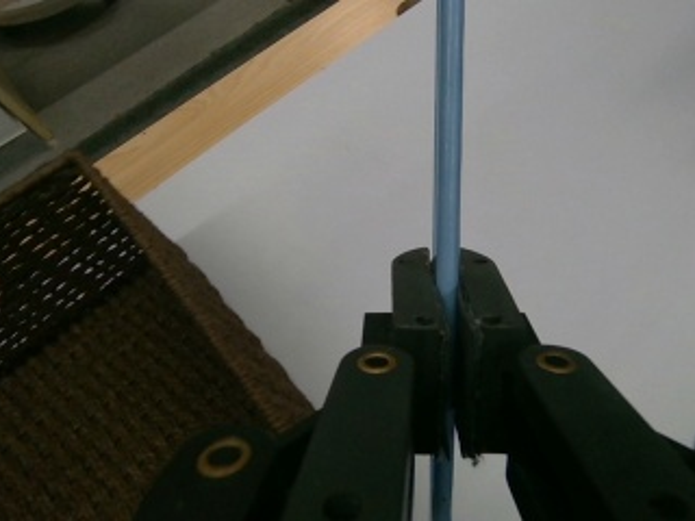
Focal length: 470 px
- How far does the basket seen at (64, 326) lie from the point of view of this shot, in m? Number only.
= 0.389
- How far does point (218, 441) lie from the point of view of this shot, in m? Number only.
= 0.062
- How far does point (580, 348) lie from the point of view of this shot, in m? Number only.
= 0.310
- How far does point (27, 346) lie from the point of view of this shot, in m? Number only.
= 0.379
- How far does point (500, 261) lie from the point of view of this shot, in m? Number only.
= 0.349
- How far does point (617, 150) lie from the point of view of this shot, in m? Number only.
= 0.371
